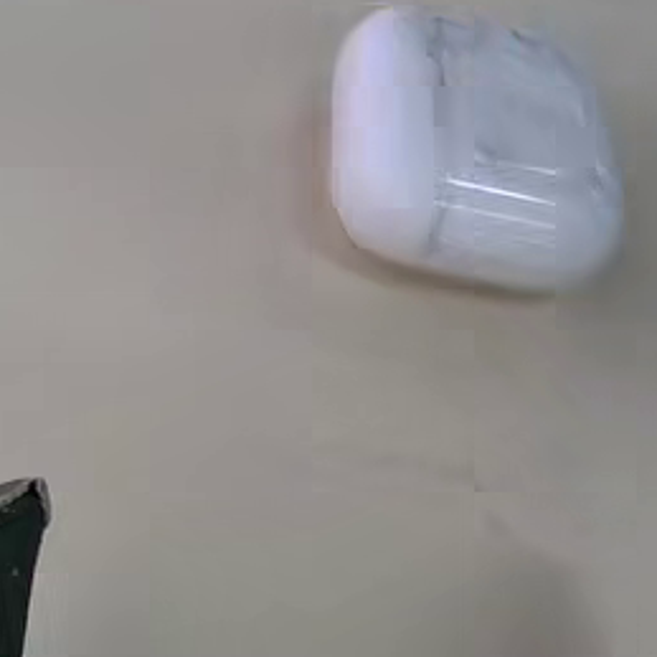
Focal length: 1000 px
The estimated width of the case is 4.4 cm.
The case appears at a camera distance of 14.3 cm.
